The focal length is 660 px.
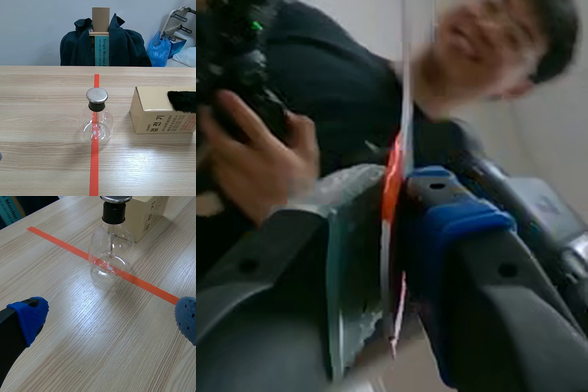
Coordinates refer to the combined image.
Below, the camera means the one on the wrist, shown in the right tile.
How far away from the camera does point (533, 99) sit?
7.886 ft

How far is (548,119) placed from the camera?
2.36 metres

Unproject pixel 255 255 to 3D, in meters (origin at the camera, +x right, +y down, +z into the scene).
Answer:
(-0.018, 0.008, 0.091)

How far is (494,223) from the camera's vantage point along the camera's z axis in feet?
0.33

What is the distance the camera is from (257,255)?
9.1cm

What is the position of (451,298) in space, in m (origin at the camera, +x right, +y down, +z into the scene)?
(0.009, 0.015, 0.100)

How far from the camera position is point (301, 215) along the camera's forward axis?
10.0 centimetres

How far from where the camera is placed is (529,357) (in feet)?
0.23

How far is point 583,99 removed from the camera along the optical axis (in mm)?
2128

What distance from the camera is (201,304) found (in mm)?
80
